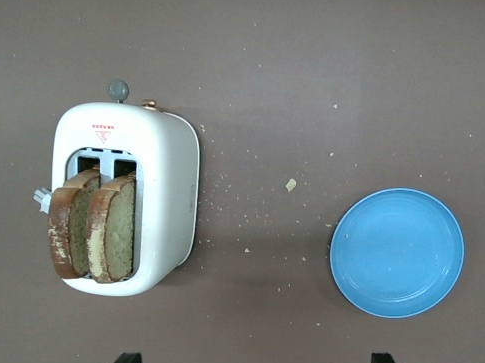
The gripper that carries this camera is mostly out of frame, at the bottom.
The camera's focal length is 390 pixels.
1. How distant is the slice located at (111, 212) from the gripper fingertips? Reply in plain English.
approx 27.3 cm
